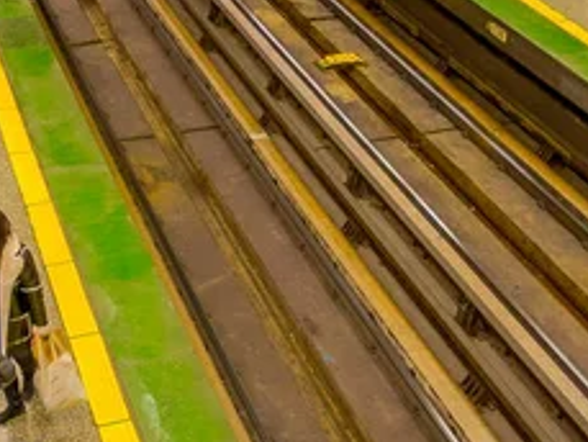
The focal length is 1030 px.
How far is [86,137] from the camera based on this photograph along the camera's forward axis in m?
8.09

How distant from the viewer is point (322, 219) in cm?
780

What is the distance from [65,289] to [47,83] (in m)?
3.15

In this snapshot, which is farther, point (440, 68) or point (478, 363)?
point (440, 68)

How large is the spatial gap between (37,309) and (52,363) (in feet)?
1.13

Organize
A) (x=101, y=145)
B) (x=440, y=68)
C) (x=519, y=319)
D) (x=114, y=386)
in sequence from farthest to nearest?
(x=440, y=68), (x=101, y=145), (x=519, y=319), (x=114, y=386)

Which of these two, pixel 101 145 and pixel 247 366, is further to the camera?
pixel 101 145

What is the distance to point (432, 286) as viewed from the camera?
7192 millimetres

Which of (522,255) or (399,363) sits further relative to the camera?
(522,255)

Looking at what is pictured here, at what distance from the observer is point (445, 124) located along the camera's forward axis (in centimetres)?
929

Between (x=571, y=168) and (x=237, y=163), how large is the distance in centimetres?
278

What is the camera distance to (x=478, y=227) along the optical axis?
7.93 meters

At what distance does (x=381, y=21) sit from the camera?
11.6 m

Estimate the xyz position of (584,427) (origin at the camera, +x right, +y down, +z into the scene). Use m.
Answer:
(1.66, 1.18, 5.94)

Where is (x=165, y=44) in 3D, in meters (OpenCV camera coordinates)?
(-1.30, -1.77, 10.36)

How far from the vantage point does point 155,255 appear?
6892mm

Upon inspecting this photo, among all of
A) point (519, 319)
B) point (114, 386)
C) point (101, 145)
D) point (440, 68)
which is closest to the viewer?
point (114, 386)

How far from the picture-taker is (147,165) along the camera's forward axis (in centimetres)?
815

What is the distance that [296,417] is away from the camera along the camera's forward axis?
592 cm

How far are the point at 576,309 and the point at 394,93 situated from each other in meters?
3.32

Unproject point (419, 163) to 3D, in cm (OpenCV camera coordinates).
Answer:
(105, -48, 873)

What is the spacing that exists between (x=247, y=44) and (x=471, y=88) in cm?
225

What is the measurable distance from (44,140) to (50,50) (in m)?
1.87
